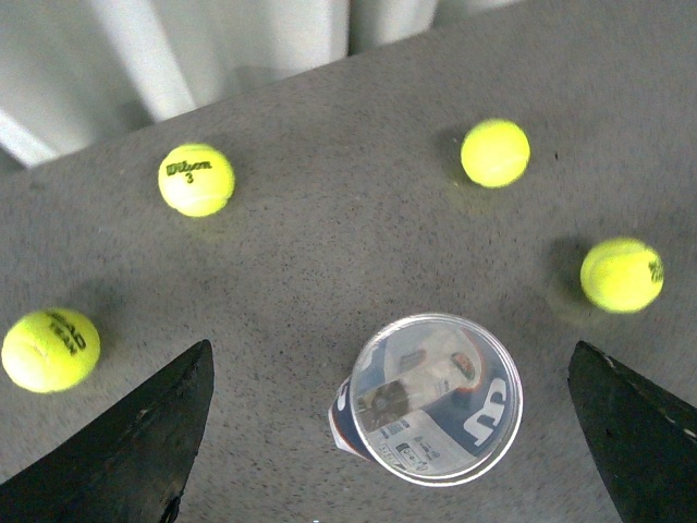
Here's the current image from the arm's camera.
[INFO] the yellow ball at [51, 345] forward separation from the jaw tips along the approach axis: 18.3 cm
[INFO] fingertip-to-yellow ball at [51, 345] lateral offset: 24.0 cm left
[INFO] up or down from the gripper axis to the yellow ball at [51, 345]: down
